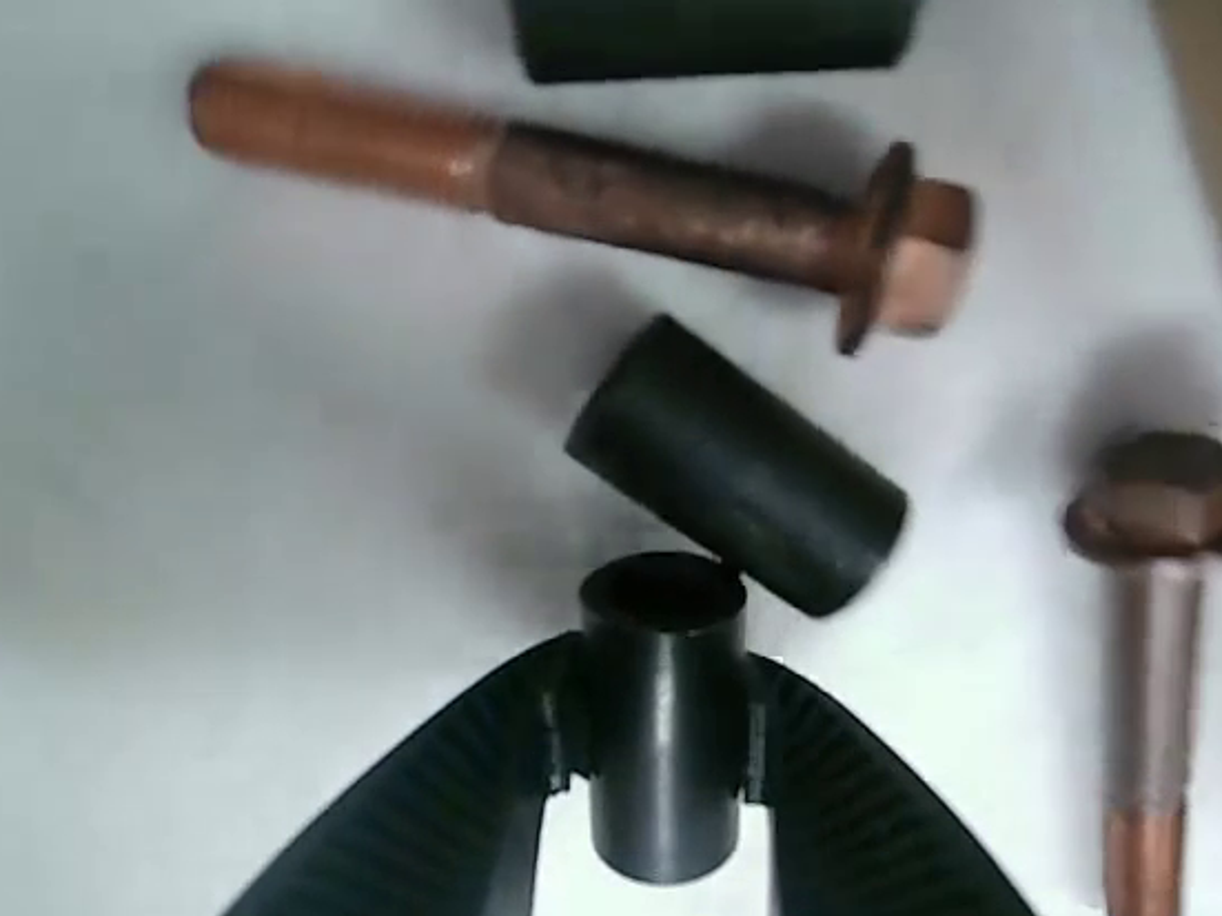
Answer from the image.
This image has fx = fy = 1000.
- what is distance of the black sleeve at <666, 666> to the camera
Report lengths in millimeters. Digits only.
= 105
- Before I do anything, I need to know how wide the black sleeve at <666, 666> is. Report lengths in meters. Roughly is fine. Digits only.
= 0.02
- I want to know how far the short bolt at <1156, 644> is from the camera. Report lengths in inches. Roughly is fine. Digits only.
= 5
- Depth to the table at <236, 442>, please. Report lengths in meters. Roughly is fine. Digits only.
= 0.12
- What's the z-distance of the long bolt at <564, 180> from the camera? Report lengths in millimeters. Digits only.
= 98
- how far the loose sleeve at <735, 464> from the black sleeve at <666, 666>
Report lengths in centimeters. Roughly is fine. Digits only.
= 2
